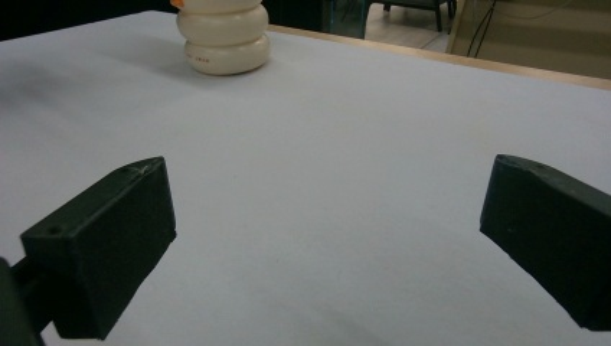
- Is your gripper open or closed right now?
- My gripper is open.
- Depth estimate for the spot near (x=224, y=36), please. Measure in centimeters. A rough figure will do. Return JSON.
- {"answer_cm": 33}
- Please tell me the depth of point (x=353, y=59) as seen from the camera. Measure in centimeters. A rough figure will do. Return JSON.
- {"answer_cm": 40}
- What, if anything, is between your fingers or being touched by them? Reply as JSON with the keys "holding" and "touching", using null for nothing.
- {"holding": null, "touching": null}
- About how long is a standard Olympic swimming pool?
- A standard Olympic swimming pool is 50 metres long.
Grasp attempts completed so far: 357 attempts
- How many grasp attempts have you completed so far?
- 357 attempts
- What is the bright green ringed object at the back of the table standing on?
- It's cream, not green; it's on the white tabletop.
